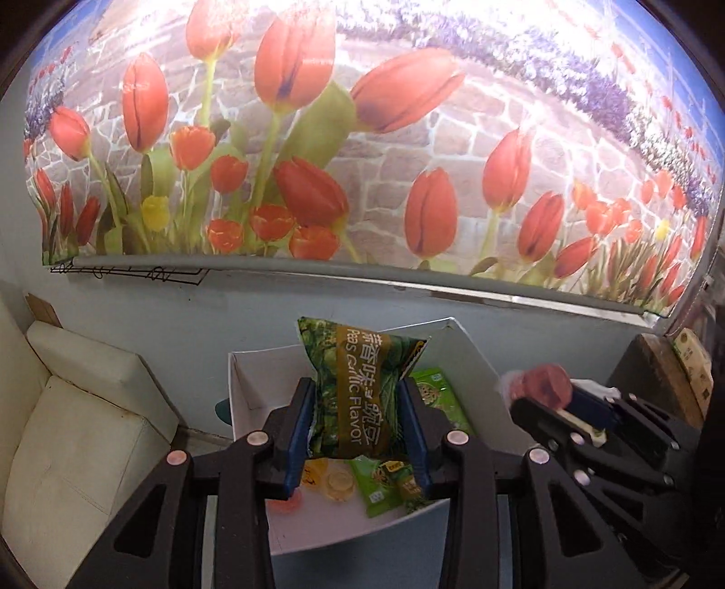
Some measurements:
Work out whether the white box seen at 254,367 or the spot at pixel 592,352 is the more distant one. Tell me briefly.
The spot at pixel 592,352 sits farther back.
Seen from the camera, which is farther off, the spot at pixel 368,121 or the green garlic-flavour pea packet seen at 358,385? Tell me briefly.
The spot at pixel 368,121, by depth.
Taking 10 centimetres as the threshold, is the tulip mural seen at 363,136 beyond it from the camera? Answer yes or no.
yes
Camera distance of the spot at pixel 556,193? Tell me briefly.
It's about 24.7 centimetres away.
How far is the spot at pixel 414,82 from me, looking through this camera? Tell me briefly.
It's about 19.3 centimetres away.
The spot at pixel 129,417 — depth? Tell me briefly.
51.2 centimetres from the camera.
